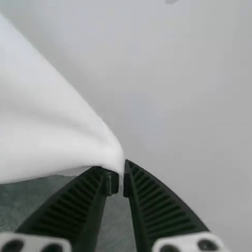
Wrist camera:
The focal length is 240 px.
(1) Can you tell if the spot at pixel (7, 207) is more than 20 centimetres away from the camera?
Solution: yes
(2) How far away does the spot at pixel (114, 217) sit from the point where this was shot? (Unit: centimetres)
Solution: approximately 51.7 centimetres
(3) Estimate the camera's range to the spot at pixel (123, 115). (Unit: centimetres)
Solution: approximately 48.3 centimetres
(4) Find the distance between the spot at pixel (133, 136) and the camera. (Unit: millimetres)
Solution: approximately 511 millimetres
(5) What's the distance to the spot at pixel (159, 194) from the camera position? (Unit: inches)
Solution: approximately 4.0 inches
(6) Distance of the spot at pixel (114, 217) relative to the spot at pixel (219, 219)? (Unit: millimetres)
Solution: approximately 299 millimetres
